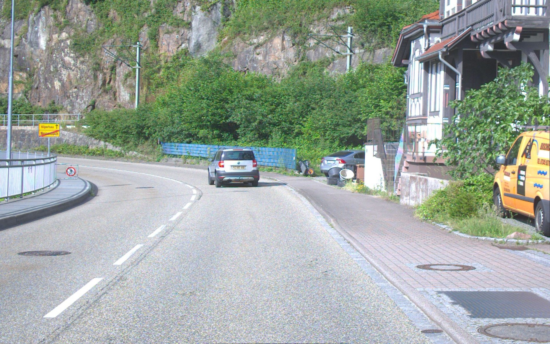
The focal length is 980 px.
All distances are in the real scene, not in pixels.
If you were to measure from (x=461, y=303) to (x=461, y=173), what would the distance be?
491 inches

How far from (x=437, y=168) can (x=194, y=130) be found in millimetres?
41077

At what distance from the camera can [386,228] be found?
64.7ft

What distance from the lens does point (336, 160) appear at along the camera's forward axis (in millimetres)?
48679

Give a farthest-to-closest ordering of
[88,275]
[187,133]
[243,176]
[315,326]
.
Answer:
[187,133] → [243,176] → [88,275] → [315,326]

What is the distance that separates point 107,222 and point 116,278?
9.98 m

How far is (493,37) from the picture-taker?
26.1 meters

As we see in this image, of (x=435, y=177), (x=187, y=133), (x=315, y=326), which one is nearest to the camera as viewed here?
(x=315, y=326)

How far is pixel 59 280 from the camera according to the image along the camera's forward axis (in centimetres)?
1228

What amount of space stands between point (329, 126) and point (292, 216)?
36017 mm

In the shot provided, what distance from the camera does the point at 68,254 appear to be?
15.4 m

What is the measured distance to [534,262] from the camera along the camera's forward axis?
14.0 meters

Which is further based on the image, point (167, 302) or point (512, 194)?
point (512, 194)

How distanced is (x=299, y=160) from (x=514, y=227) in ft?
107

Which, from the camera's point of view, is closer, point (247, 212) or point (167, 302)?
point (167, 302)

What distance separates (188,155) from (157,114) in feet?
23.5

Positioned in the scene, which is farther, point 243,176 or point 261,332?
point 243,176

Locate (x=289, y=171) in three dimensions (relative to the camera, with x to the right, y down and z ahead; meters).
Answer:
(0.85, 0.14, 51.13)

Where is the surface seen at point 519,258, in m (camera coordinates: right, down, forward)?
(3.63, 1.32, 14.46)

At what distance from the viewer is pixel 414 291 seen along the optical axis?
1101 cm

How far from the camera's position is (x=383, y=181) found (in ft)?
118

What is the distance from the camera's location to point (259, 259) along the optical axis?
14756 mm

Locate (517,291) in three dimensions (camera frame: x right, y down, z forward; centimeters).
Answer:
(278, 139, 1116)
